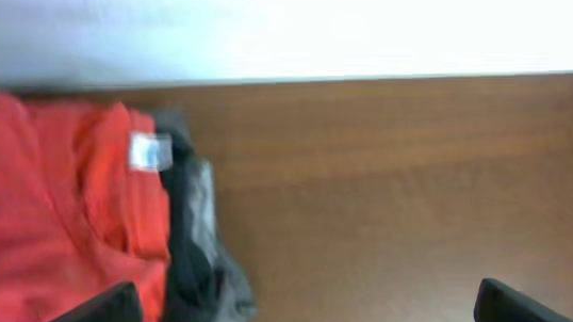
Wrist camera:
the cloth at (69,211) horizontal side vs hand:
Left.
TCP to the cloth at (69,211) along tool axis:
170 millimeters.
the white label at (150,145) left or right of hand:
Left.
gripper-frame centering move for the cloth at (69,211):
199 millimeters to the left, 78 millimeters down.
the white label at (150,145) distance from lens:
308 millimeters.
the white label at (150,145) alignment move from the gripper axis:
143 millimeters to the left, 38 millimeters down.
